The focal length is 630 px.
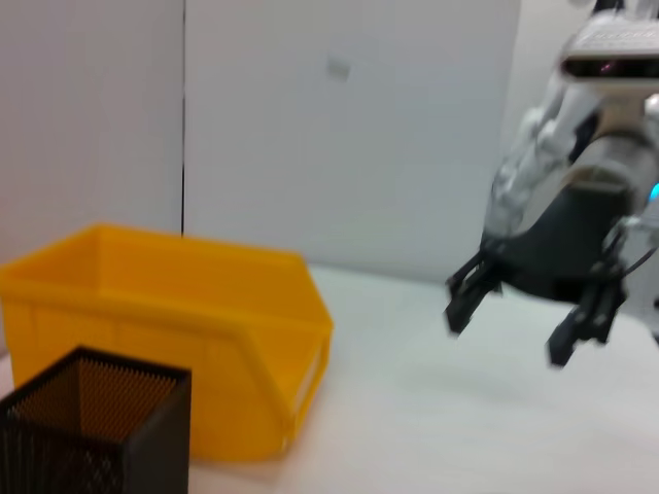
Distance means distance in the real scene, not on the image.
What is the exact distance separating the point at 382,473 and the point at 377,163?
43.8 centimetres

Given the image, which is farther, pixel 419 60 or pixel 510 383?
pixel 419 60

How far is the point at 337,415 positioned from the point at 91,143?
36.7 centimetres

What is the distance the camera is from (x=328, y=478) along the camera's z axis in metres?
0.44

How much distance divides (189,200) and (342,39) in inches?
11.58

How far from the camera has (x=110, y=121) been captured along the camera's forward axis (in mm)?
666

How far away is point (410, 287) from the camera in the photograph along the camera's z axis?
0.80 metres

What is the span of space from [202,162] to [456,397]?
466 millimetres

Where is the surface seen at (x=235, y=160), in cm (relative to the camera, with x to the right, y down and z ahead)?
(-11.5, -11.9, 82.7)

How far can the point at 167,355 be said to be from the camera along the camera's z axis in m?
0.42

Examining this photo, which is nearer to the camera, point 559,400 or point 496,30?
point 559,400

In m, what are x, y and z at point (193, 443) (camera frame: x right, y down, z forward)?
(-0.091, 0.136, 0.442)

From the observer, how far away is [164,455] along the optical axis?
32.9cm

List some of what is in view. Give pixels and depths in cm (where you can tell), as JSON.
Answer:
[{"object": "bin", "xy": [207, 341], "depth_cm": 40.6}, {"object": "pen holder", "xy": [94, 433]}]

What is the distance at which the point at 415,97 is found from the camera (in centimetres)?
76.0

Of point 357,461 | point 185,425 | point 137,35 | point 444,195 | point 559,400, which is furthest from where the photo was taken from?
point 444,195

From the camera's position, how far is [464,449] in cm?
48.4

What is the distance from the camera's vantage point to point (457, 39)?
2.394ft
